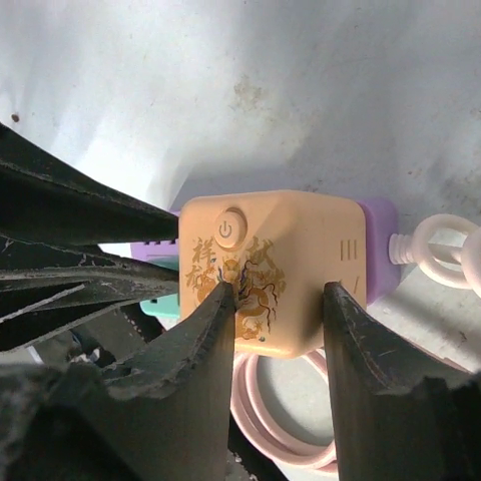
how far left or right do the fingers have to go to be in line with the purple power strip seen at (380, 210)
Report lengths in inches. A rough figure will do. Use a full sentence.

The off-center distance of the purple power strip seen at (380, 210) from the gripper centerline is 2 inches right.

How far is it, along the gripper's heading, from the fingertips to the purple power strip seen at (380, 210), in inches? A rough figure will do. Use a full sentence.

For the fingertips to be even with the purple power strip seen at (380, 210), the arm must advance 2 inches.

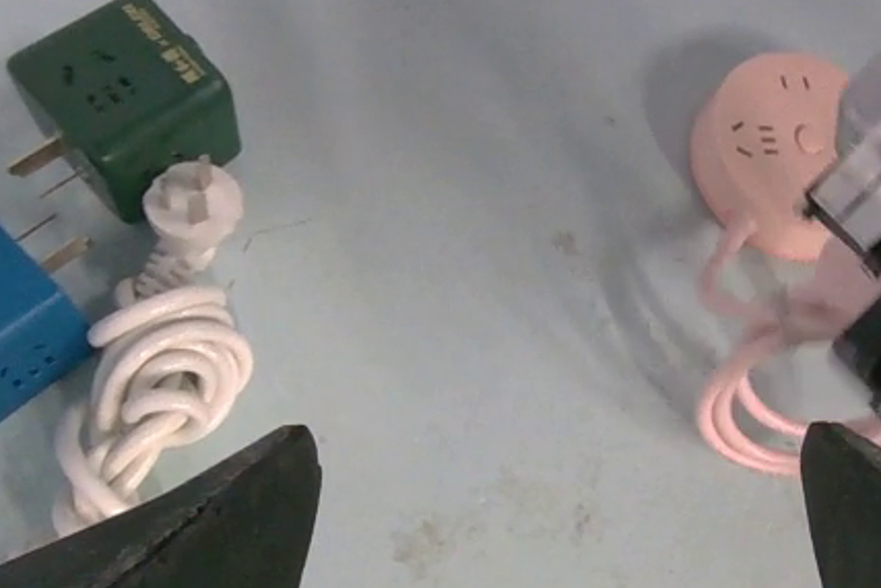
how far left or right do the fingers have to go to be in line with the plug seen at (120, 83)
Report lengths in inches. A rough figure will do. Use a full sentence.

The off-center distance of the plug seen at (120, 83) from the gripper centerline is 6 inches left.

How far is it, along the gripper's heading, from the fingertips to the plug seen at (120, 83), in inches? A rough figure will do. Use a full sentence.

For the fingertips to be even with the plug seen at (120, 83), the arm must advance 8 inches.

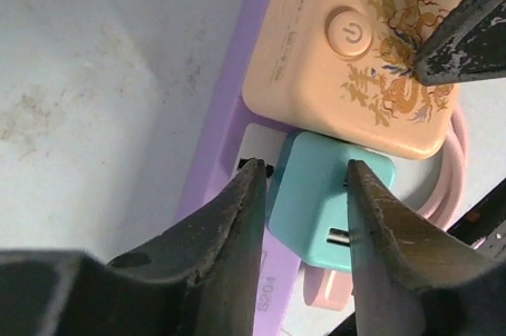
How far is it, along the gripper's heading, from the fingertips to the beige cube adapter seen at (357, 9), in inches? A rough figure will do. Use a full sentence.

For the fingertips to be even with the beige cube adapter seen at (357, 9), the arm must advance 1 inch.

